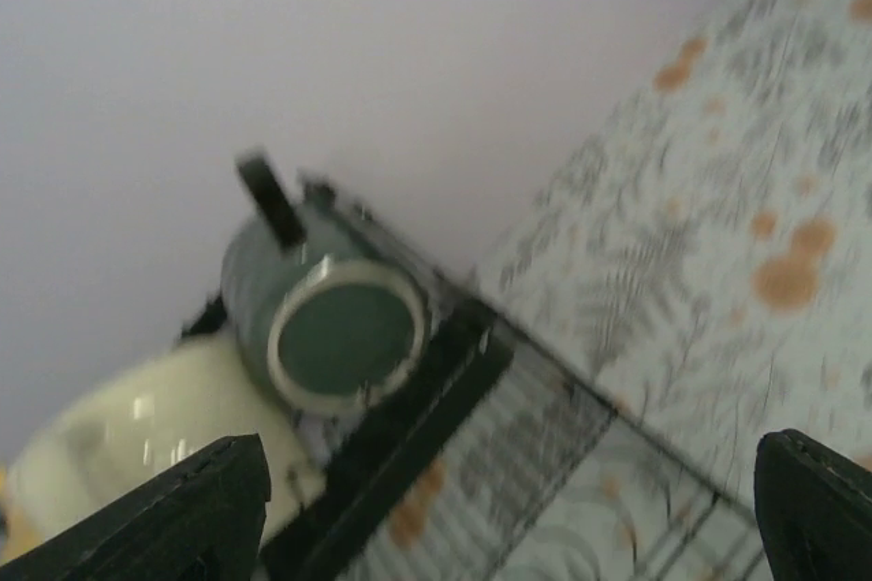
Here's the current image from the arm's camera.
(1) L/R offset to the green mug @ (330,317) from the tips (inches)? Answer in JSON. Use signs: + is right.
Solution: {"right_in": -3.0}
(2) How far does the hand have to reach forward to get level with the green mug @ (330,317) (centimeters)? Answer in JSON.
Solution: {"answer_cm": 14.8}
